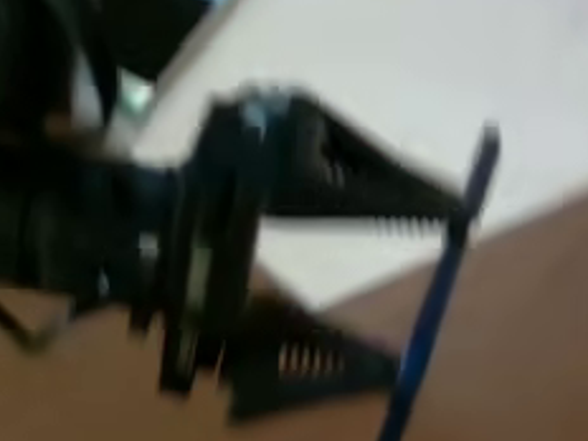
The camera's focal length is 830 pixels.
**Question:** Work out whether the spot at pixel <439, 69> or the spot at pixel <160, 176> is the more distant one.
**Answer:** spot at pixel <439, 69>

**Question:** Measure the spot at pixel <566, 127> to the spot at pixel <135, 62>, straight line. I need it in cm. Just the number.
**Answer:** 54.3

**Question:** Does the camera see the spot at pixel <135, 62> from a shorter distance than the spot at pixel <566, 127>? Return a boolean.
**Answer:** false

**Question:** What's the distance from my viewpoint to the spot at pixel <176, 411>? I need it in cm. Just the number.
**Answer:** 106.2

**Question:** Along the viewing direction, how far away is the spot at pixel <46, 429>? I need it in cm. Just the number.
**Answer:** 96.1

**Question:** Work out how far the spot at pixel <333, 315> is from the spot at pixel <439, 69>. I need it in cm. Just the number.
**Answer:** 41.0

**Question:** Find the distance between the spot at pixel <333, 315> and the camera. I need it in cm. Just the number.
**Answer:** 108.1

**Question:** Not the pixel distance, the real one: how far is the spot at pixel <160, 176> from the spot at pixel <176, 411>? I need it in cm. Just the number.
**Answer:** 82.5

